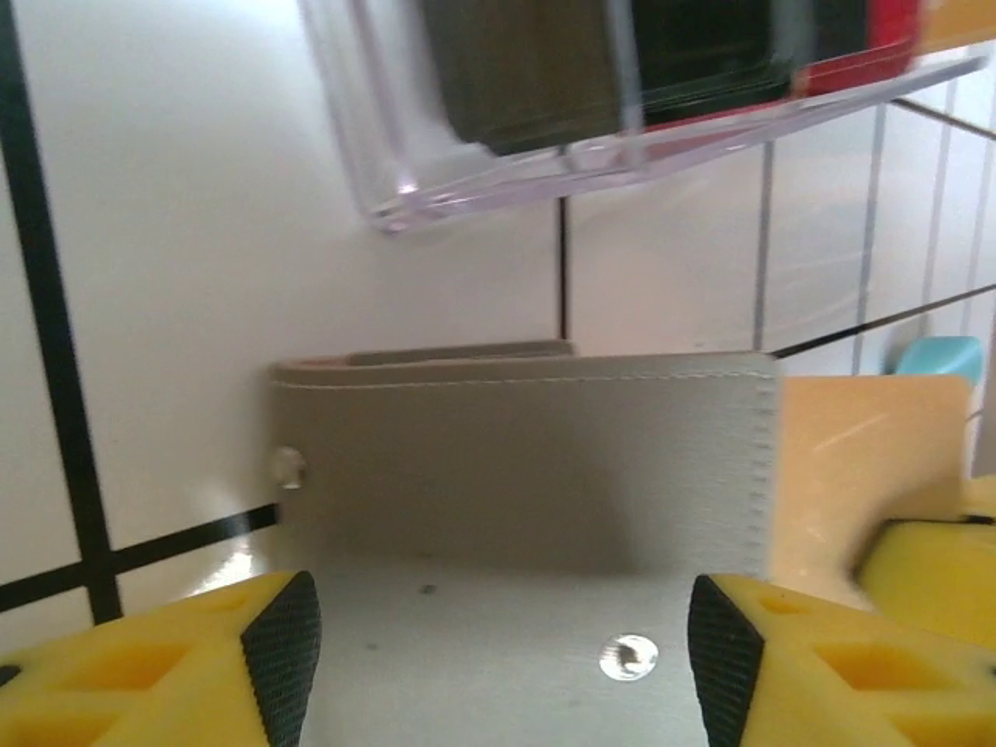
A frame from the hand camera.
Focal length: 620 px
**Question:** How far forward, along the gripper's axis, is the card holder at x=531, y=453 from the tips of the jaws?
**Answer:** 13 mm

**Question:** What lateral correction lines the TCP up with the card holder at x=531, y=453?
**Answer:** right: 4 mm

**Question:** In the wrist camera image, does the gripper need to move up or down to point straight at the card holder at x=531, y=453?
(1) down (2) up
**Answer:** (2) up

